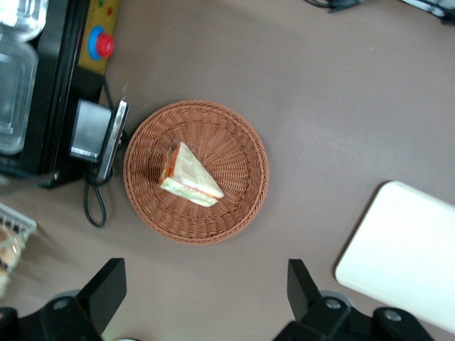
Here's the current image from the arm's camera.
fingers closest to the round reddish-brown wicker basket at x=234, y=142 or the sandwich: The sandwich
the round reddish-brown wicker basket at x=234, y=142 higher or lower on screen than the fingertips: Higher
